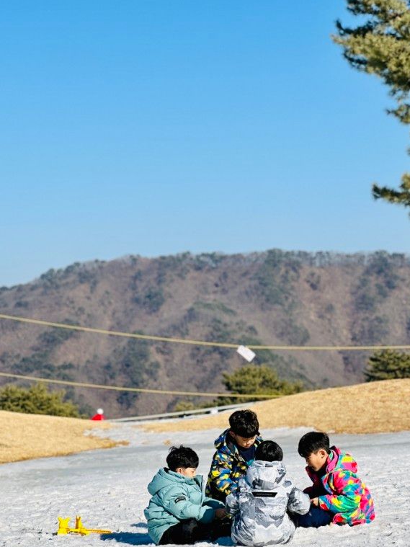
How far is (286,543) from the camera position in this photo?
6.24m

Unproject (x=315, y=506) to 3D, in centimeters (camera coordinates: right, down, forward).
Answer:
(79, 165, 668)

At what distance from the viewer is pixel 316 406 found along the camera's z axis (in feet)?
64.2

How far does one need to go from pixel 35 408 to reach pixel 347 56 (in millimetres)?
17219

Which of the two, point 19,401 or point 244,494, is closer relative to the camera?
point 244,494

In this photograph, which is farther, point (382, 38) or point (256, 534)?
point (382, 38)

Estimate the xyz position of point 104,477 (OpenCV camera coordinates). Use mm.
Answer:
(-1362, 2774, 12760)

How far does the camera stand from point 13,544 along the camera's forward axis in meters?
7.49

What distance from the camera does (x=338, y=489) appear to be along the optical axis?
667 cm

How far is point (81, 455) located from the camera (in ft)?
55.3

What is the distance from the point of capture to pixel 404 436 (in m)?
15.9

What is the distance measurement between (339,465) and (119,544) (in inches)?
69.0

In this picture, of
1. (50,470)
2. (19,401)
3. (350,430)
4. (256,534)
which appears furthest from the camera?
(19,401)

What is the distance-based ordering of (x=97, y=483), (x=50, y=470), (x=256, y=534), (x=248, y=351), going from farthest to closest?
1. (x=248, y=351)
2. (x=50, y=470)
3. (x=97, y=483)
4. (x=256, y=534)

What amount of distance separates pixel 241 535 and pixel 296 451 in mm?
8982

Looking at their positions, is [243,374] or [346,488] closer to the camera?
[346,488]

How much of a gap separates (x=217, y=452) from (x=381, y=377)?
26043 mm

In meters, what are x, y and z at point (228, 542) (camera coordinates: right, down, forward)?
(0.17, 1.87, 6.53)

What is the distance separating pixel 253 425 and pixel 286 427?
449 inches

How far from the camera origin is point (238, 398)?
125 ft

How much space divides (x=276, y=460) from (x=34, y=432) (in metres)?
13.3

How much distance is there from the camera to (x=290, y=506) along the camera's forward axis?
640 centimetres

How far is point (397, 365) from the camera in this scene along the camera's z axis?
126 ft
